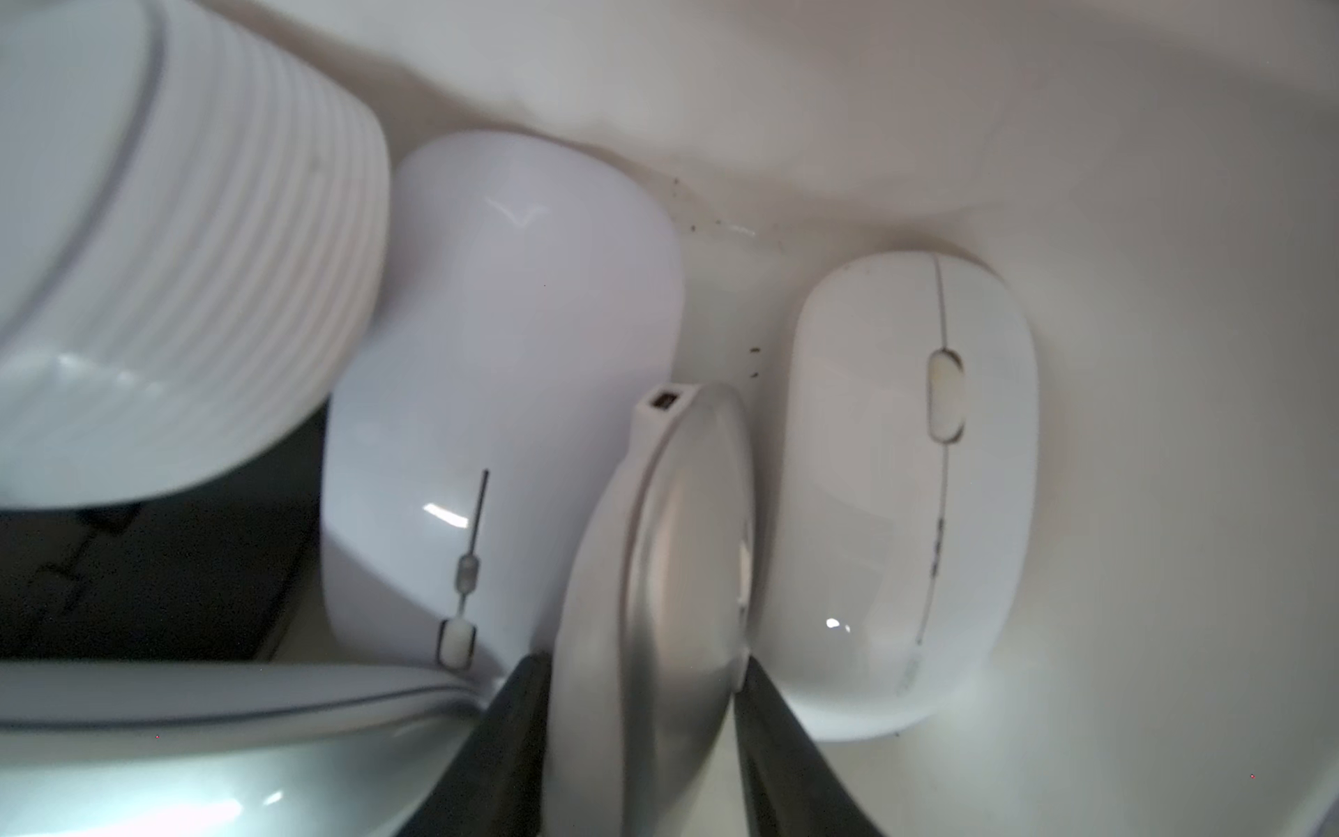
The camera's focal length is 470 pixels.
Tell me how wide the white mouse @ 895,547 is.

About 5.0 centimeters, judging by the image.

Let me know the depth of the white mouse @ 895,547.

Depth: 8.6 centimeters.

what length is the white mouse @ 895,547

around 9.2 centimeters

